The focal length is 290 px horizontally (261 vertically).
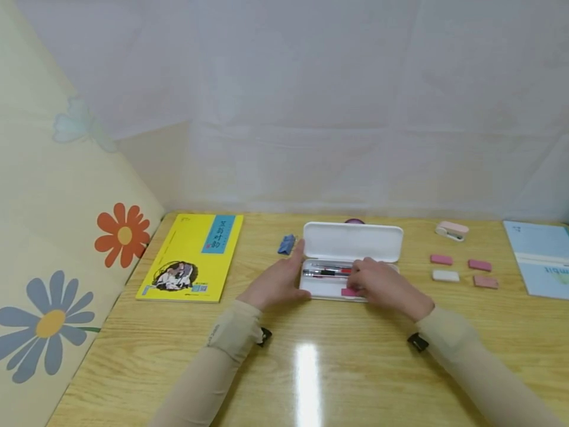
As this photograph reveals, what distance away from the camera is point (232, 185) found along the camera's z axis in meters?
0.68

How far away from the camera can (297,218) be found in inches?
28.16

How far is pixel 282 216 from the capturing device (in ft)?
2.36

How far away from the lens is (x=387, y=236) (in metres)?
0.58

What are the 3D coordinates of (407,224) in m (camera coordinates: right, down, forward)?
(0.300, 0.030, 0.677)

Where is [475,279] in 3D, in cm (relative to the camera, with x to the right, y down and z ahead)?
(39.6, 15.2, 56.1)

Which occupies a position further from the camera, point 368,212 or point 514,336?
point 368,212

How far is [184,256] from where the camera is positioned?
0.65m

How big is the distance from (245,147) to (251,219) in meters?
0.20

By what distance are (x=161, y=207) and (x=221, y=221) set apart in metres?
0.15

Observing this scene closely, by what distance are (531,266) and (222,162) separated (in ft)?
2.31

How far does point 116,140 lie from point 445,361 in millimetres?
669

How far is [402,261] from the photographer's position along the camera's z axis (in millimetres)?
612

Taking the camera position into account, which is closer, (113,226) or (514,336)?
(514,336)

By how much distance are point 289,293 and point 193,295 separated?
0.20 meters

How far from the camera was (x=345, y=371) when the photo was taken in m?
0.48

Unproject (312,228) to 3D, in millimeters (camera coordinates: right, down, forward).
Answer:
(57, 34, 593)

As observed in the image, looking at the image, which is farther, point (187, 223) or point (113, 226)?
point (187, 223)

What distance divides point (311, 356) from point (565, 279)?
545mm

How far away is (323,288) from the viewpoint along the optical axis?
57.6 centimetres

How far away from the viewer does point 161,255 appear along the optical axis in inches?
25.93
